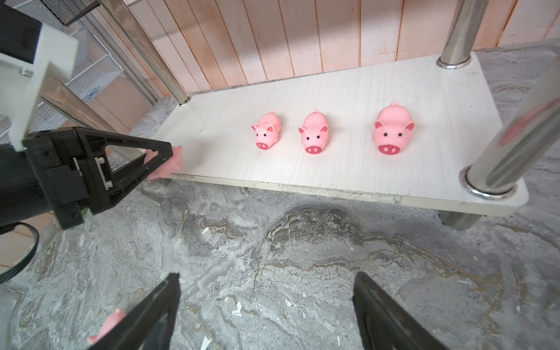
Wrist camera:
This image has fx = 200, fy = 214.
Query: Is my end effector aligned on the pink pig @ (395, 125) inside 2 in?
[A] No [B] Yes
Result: [A]
